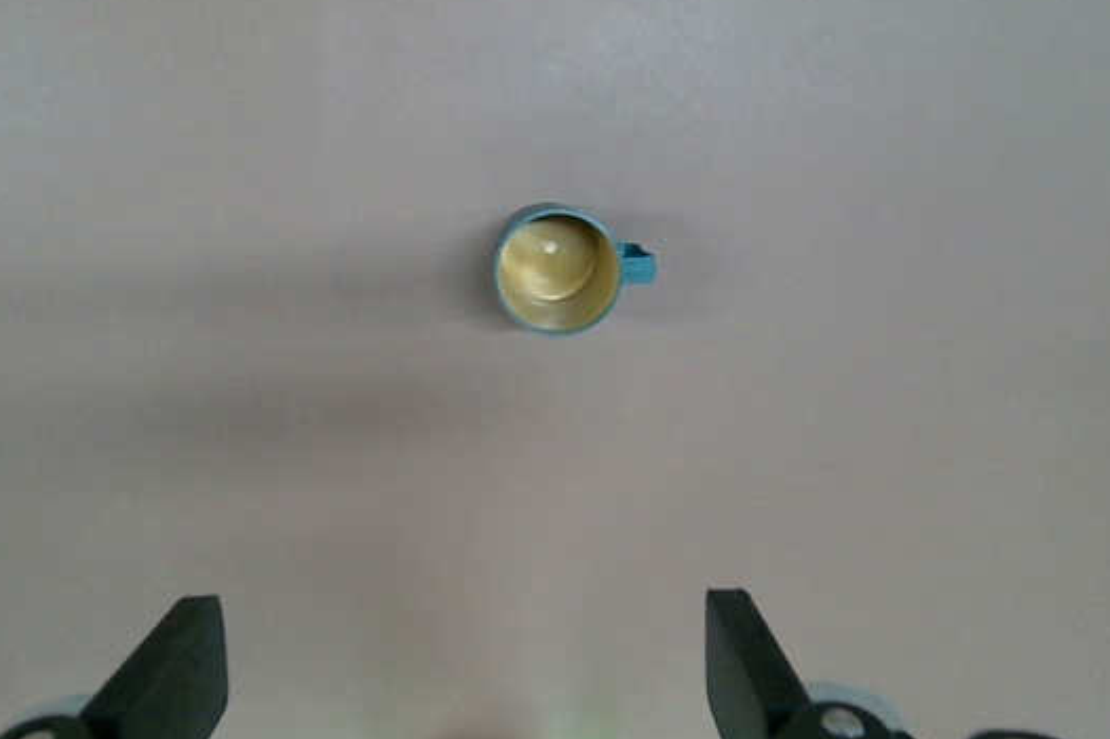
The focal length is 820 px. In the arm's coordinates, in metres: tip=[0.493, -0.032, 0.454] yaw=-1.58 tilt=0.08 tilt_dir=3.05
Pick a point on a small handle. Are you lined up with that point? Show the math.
Small handle: pixel (638, 264)
Where the gripper would land: (502, 274)
Offset right in the picture ≈ 0.095 m
Offset up in the picture ≈ 0.009 m
Picture right, in the arm's axes = (cos(yaw), sin(yaw)) = (cos(-1.58), sin(-1.58)) = (-0.009, -1.000)
Picture up, in the arm's axes = (-sin(yaw), cos(yaw)) = (1.000, -0.009)
Move = offset right * picture right + offset up * picture up = 0.095 * (-0.009, -1.000) + 0.009 * (1.000, -0.009) = (0.008, -0.095) m
Target = tip + move = (0.493, -0.032) + (0.008, -0.095) = (0.501, -0.127) m
Distance to move = sqrt(0.008^2 + (-0.095)^2) = 0.095 m
Lined up (within 0.02 m)? 0.095 >= 0.02, so no
